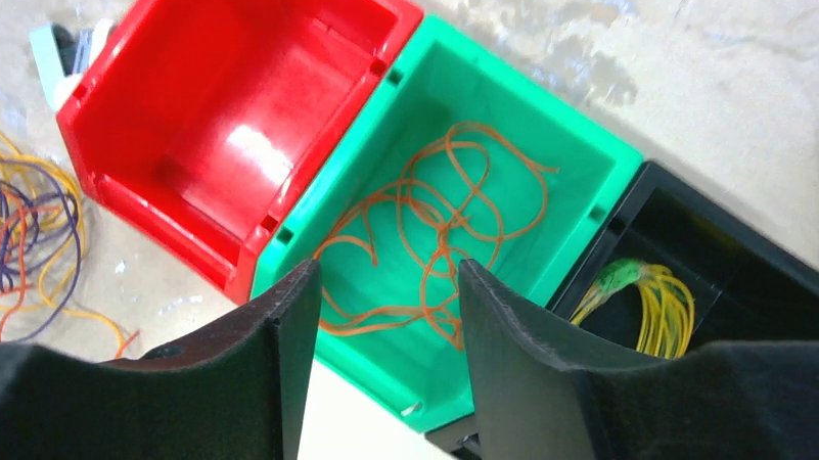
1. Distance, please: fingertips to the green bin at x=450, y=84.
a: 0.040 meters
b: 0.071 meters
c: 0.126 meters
c
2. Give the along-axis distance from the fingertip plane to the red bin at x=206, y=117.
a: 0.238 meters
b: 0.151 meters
b
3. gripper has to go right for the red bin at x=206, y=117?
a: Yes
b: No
b
